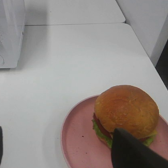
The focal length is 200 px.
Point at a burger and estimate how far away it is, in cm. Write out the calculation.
Location: (126, 110)
Endpoints: (93, 118), (159, 114)
Size in the image = sqrt((159 - 93)**2 + (118 - 114)**2) = 66 px
True size ~ 11.0 cm
Distance = focal length * true size / size in the image = 200 * 11.0 / 66 = 33.3 cm
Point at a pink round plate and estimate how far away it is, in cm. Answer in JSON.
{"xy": [81, 146], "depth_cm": 36.7}
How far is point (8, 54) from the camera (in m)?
0.479
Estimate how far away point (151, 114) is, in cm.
30.1
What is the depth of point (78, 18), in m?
0.709
